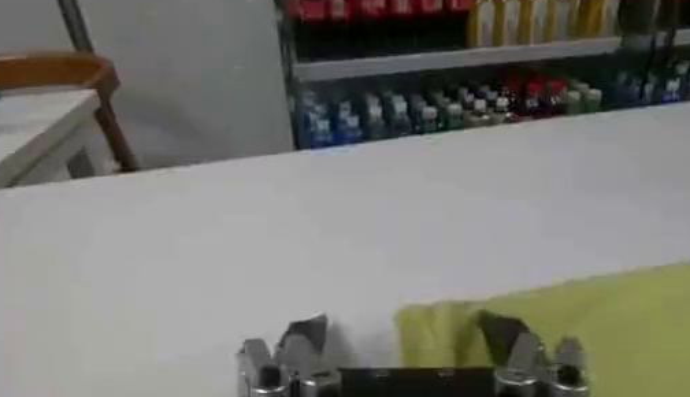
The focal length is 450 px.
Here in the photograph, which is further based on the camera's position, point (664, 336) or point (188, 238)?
point (188, 238)

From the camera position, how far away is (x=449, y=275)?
25.8 centimetres

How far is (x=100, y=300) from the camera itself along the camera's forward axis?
26.9cm

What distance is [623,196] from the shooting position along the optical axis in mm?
320

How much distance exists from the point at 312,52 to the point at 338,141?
9.18 inches

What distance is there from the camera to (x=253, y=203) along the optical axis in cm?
36.0

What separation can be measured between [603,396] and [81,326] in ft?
0.852

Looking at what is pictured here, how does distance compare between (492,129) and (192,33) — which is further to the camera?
(192,33)

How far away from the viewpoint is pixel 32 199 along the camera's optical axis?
403mm

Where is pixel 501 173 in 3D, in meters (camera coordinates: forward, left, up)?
(0.370, -0.131, 0.021)

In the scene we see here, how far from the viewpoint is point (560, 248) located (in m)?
0.271

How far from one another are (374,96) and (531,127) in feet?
2.959

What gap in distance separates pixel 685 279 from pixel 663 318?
4.1 cm

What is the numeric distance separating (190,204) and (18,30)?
5.175 ft

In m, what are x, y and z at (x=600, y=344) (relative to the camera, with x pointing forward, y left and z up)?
(0.201, -0.120, -0.069)

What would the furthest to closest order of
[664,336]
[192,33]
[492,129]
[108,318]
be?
[192,33] > [492,129] > [108,318] > [664,336]

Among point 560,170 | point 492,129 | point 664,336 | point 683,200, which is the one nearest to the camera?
point 664,336

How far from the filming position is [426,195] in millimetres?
348

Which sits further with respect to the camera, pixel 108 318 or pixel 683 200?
pixel 683 200

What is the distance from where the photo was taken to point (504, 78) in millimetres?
1370

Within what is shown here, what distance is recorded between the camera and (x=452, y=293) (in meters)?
0.245

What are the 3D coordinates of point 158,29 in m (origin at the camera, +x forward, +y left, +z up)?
(1.577, 0.621, 0.564)

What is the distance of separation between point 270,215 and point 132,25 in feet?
4.923
